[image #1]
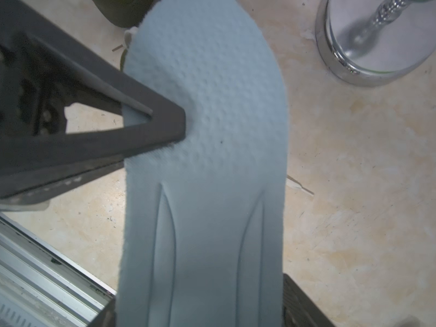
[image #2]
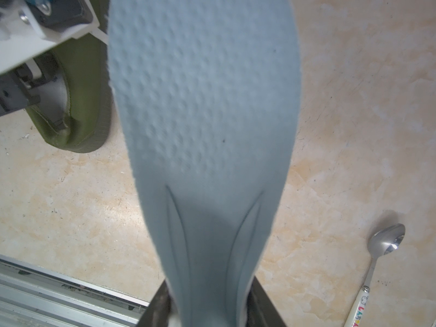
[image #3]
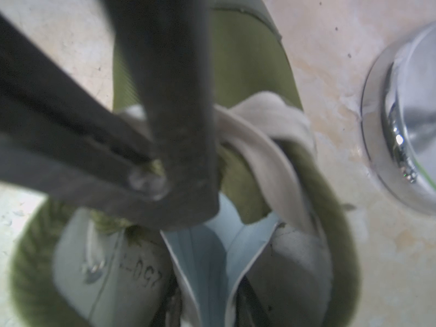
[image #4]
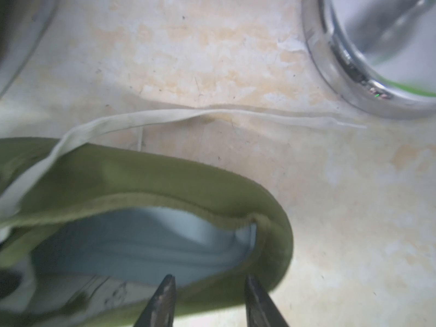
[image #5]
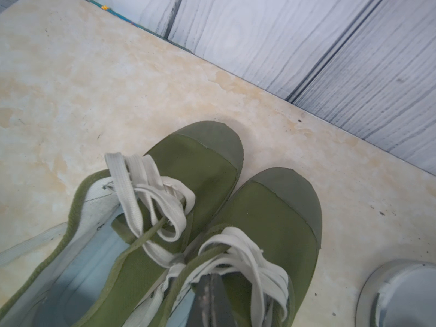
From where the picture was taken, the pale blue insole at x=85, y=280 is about 0.16 m away.
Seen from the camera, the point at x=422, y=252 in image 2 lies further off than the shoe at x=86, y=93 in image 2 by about 0.06 m.
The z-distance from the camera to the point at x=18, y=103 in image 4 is 0.14 m.
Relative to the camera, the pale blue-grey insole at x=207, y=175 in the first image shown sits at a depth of 0.08 m.
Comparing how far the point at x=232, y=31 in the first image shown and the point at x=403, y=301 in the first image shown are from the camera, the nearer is the point at x=232, y=31 in the first image shown.
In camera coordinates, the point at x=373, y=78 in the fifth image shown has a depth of 0.23 m.
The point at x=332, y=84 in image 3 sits 0.15 m from the camera.
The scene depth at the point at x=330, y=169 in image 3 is 0.14 m.
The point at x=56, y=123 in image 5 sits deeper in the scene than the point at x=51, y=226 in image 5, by 0.04 m.
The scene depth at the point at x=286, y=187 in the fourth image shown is 0.14 m.
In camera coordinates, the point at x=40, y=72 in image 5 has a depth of 0.26 m.
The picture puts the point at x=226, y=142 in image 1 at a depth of 0.08 m.
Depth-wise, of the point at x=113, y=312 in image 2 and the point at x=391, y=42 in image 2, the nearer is the point at x=391, y=42 in image 2.
